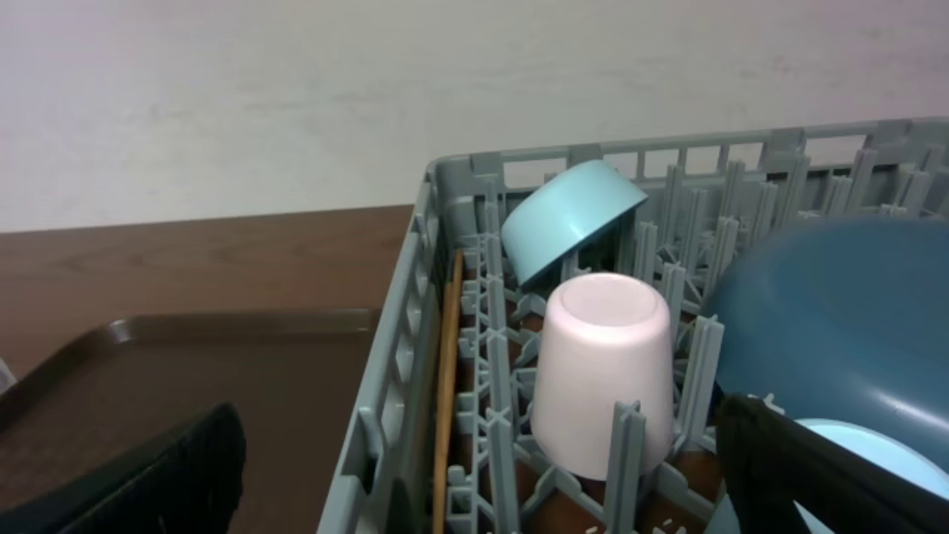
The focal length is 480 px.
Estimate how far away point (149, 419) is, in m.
0.338
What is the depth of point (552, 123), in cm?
57.1
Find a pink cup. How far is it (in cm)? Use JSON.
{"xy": [599, 371], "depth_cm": 21.4}
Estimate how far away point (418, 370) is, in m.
0.280
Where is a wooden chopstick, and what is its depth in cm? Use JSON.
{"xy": [447, 384], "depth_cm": 30.5}
